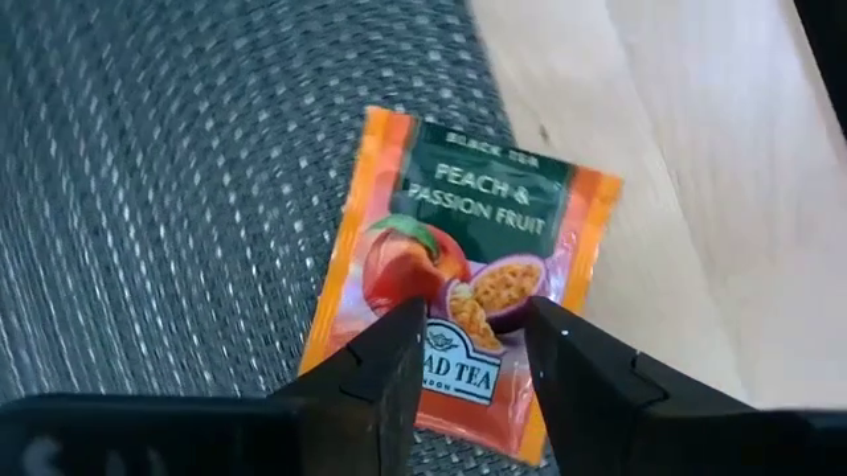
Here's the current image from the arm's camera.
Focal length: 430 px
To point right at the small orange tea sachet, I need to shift 2 millimeters to the right and 25 millimeters up.
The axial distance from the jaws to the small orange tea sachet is 5 millimeters.
